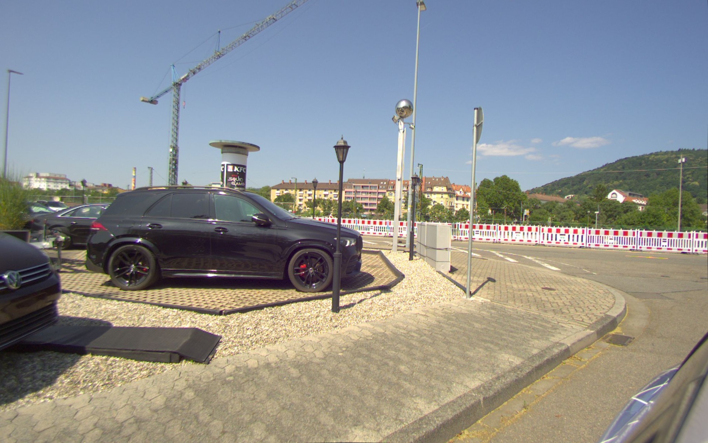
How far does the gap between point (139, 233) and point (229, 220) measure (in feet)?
5.20

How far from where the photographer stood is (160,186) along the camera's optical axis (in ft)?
21.3

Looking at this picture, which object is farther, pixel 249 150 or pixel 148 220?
pixel 249 150

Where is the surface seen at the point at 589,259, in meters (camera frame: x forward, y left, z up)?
(14.02, -9.18, -1.55)

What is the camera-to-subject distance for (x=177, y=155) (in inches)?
2752

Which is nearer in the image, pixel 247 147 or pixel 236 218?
pixel 236 218

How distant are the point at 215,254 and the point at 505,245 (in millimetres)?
16639

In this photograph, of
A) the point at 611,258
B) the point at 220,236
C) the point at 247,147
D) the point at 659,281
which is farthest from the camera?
the point at 247,147

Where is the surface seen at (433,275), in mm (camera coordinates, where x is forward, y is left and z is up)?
(7883, -1824, -1210)

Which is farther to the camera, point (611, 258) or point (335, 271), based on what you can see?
point (611, 258)

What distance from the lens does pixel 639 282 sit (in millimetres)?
9123

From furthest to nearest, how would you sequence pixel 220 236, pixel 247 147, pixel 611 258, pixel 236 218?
pixel 247 147 > pixel 611 258 > pixel 236 218 > pixel 220 236

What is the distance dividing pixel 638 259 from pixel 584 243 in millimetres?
5267

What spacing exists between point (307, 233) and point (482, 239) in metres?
17.3

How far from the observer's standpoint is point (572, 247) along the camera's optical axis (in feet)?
63.2

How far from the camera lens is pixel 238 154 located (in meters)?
17.6

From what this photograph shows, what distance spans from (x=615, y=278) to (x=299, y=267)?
8795 mm

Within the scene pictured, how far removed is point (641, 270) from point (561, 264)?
215 cm

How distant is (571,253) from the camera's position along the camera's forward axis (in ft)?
51.0

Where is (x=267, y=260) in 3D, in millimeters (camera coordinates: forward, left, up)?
(6150, 1375, -691)

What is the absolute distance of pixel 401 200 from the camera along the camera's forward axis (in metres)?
11.1

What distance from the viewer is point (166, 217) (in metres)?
6.25

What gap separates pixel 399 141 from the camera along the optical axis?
11.2m
